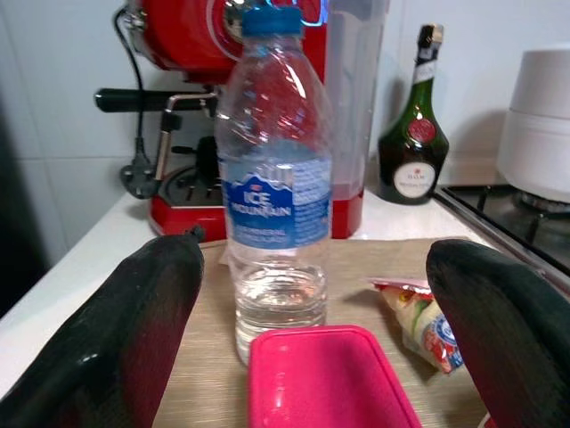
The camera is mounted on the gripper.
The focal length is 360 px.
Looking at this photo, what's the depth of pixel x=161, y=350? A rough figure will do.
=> ~7 centimeters
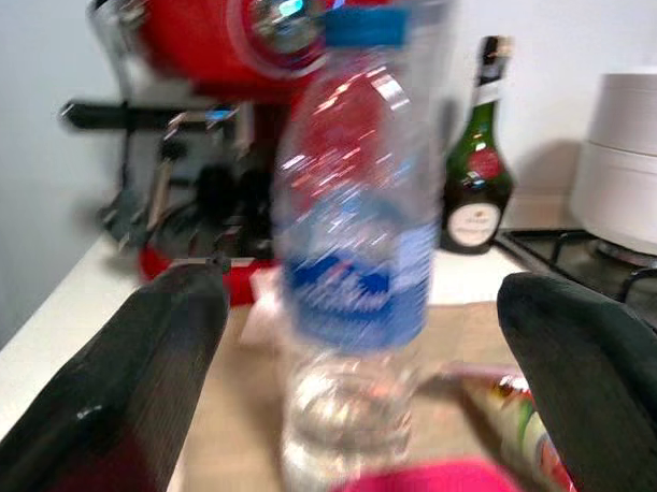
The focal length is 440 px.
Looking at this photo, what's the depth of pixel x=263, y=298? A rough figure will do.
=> ~35 centimeters
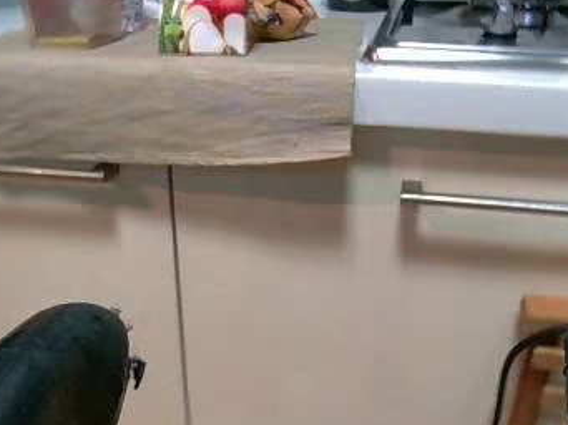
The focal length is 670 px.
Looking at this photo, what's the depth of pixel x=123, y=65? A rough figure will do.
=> ~52 centimeters
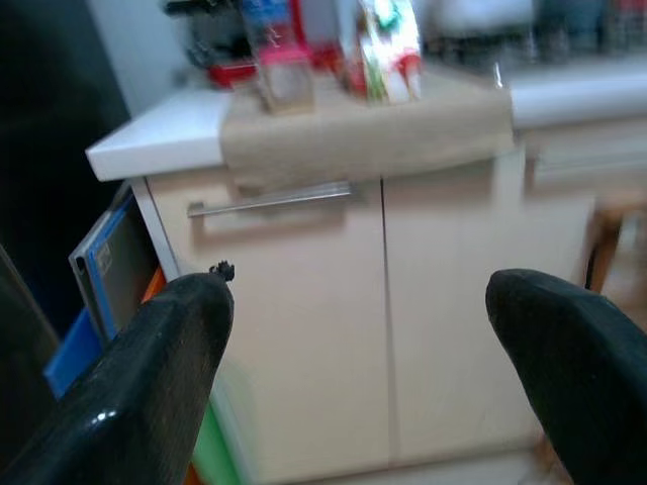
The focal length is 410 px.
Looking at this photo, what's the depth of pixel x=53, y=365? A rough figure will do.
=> ~41 centimeters
